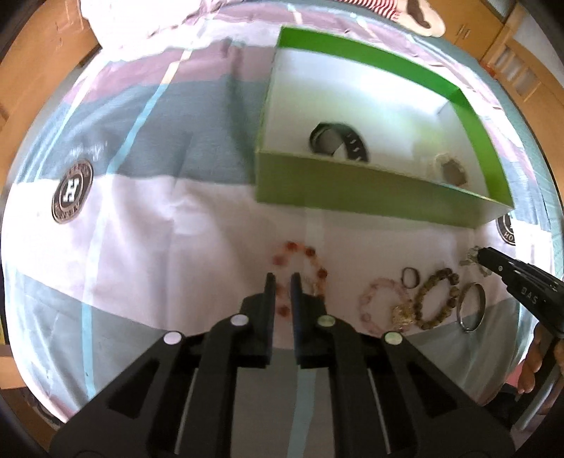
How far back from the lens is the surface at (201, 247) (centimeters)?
16.2 cm.
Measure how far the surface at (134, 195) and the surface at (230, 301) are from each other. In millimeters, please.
It's about 131 mm.
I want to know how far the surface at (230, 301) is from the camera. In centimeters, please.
It's about 15.2 cm away.
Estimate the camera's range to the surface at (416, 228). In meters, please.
Roughly 0.187 m.
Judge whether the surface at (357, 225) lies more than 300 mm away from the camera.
No
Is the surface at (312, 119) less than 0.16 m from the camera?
No
